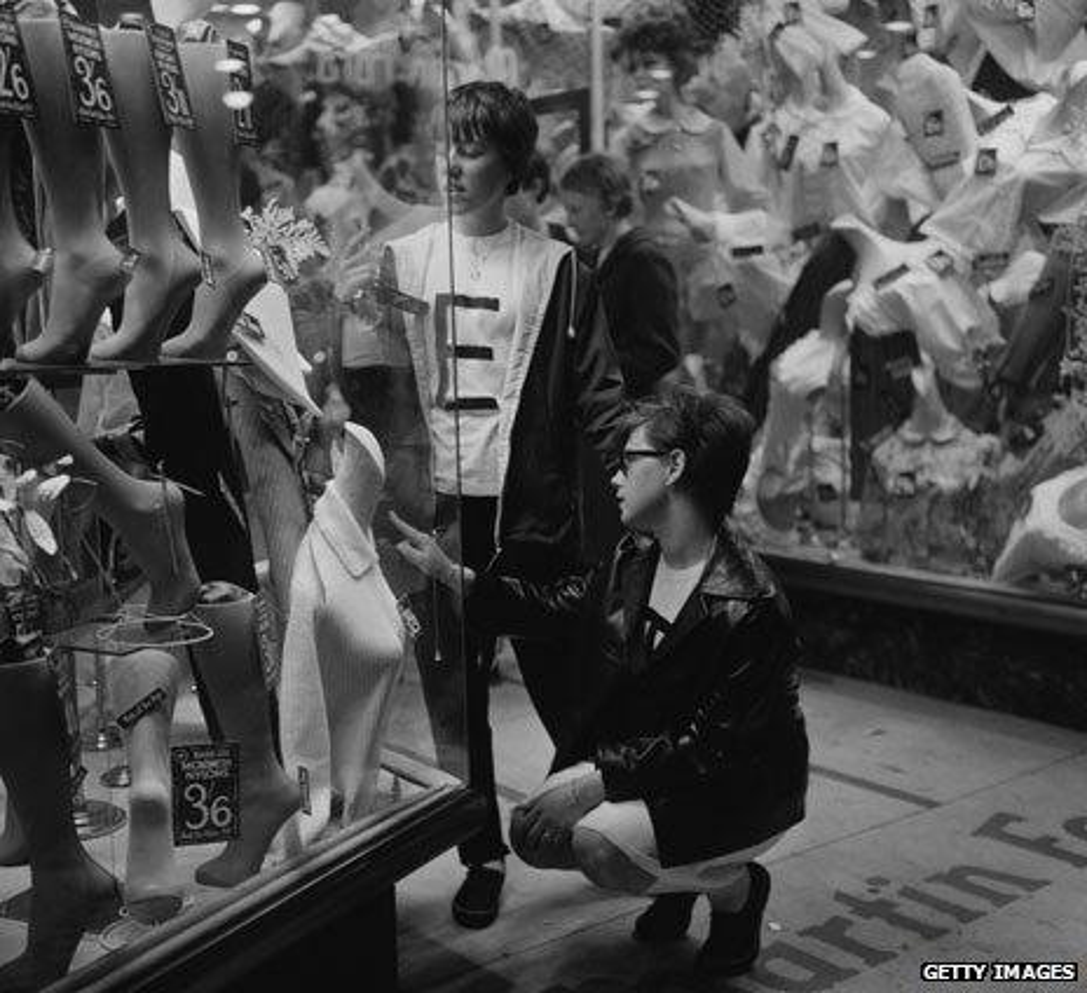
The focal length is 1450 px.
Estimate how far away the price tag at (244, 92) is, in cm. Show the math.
Edge pixels: (238, 42), (245, 145)
Real size ≈ 14.3 cm
Size in pixels = √((245 − 238)² + (145 − 42)²) = 103 px
Distance = focal length × real size / size in pixels = 1450 × 14.3 / 103 = 201.3 cm
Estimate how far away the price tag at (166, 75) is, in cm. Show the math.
Edge pixels: (157, 23), (179, 128)
Real size ≈ 13.6 cm
Size in pixels = √((179 − 157)² + (128 − 23)²) = 107 px
Distance = focal length × real size / size in pixels = 1450 × 13.6 / 107 = 184.3 cm
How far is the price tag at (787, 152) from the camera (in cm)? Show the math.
Edge pixels: (794, 133), (783, 171)
Real size ≈ 13.4 cm
Size in pixels = √((794 − 783)² + (171 − 133)²) = 40 px
Distance = focal length × real size / size in pixels = 1450 × 13.4 / 40 = 485.8 cm
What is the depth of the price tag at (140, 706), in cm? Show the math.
Edge pixels: (118, 726), (167, 692)
Real size ≈ 7.7 cm
Size in pixels = √((167 − 118)² + (726 − 692)²) = 60 px
Distance = focal length × real size / size in pixels = 1450 × 7.7 / 60 = 186.1 cm
